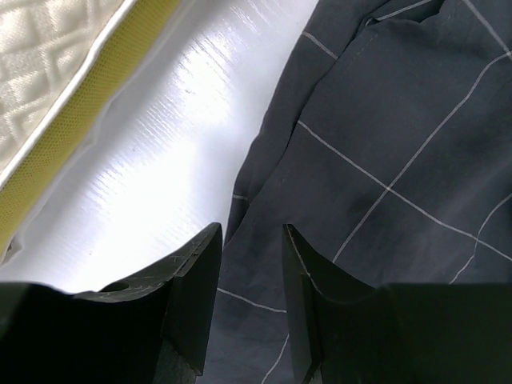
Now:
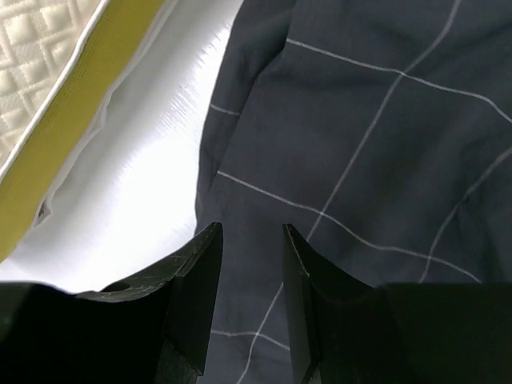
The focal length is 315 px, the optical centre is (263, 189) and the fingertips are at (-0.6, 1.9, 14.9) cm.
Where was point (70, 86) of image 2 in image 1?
[74, 102]
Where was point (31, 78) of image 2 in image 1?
[25, 95]
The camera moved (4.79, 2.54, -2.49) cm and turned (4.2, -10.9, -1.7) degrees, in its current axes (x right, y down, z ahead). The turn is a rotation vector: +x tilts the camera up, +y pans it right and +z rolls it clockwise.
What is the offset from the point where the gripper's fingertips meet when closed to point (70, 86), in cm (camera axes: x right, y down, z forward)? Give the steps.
Match in image 1: (74, 102)
Lens distortion: small
Corrected for the turn = (74, 102) rotated by (-4.2, 10.9, 1.7) degrees = (152, 129)
Disparity in x = 152 - 70 = 82 px
Pixels from centre = 152 - 263 = -111 px
Depth = (focal length * move right - pixels from centre * move ahead) / disparity = (315 * 4.79 - (-111) * (-2.49)) / 82 = (1508.85 - 276.39) / 82 = 1232.46 / 82 = 15.0 cm
Right of the camera = (x - centre x) * depth / focal length = (70 - 263) * 15.0 / 315 = -9.2 cm
Down from the camera = (y - centre y) * depth / focal length = (86 - 189) * 15.0 / 315 = -4.9 cm
From the fingertips = (right, down, depth) - fingertips = (-9.2, -4.9, 15.0) - (-0.6, 1.9, 14.9) = (-8.6, -6.8, 0.1) cm
Is that point where the fingertips would close? no
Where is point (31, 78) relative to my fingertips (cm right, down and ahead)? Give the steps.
Match in image 1: (25, 95)
Lens distortion: small
Corrected for the turn = (25, 95) rotated by (-4.2, 10.9, 1.7) degrees = (113, 123)
Disparity in x = 113 - 31 = 82 px
Pixels from centre = 113 - 263 = -150 px
Depth = (focal length * move right - pixels from centre * move ahead) / disparity = (315 * 4.79 - (-150) * (-2.49)) / 82 = (1508.85 - 373.5) / 82 = 1135.35 / 82 = 13.8 cm
Right of the camera: about -10.3 cm
Down from the camera: about -5.0 cm
From the fingertips = (right, down, depth) - fingertips = (-10.3, -5.0, 13.8) - (-0.6, 1.9, 14.9) = (-9.7, -6.9, -1.1) cm
Is that point where the fingertips would close? no
